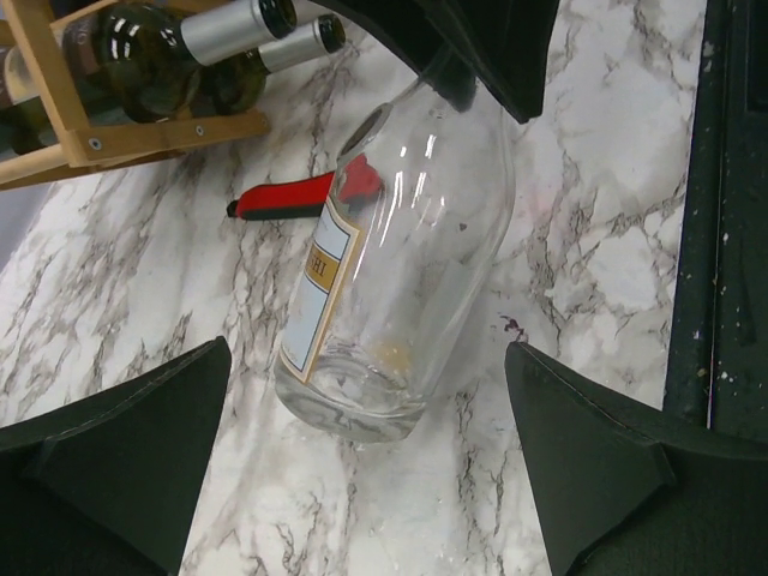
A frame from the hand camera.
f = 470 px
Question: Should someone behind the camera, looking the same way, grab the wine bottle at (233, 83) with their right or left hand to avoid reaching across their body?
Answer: left

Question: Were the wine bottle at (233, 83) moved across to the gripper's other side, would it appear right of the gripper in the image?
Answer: yes

